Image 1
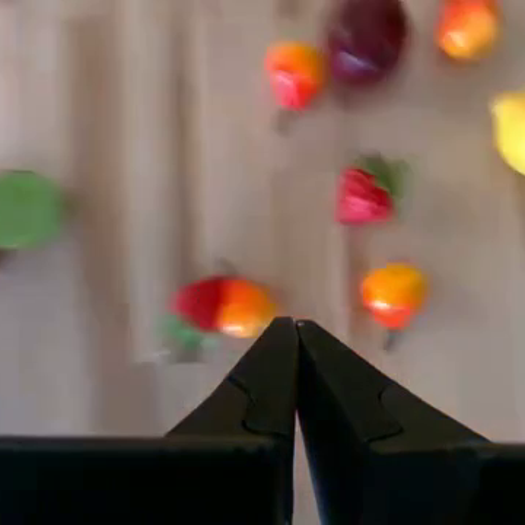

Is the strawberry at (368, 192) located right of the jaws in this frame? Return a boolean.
True
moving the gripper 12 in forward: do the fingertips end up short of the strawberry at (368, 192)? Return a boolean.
False
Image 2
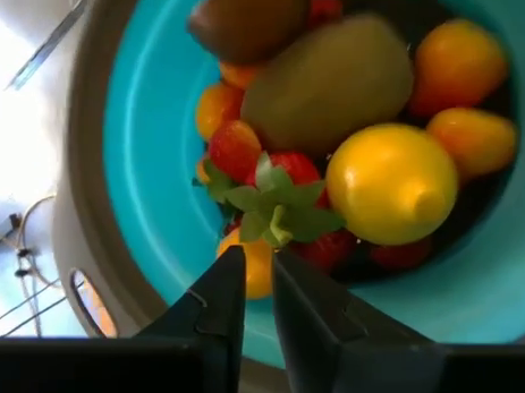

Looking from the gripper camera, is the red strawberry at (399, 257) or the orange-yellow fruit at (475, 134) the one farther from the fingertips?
The orange-yellow fruit.
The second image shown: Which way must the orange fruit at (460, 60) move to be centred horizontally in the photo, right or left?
Left.
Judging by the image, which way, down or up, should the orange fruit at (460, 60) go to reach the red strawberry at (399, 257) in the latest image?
Down.
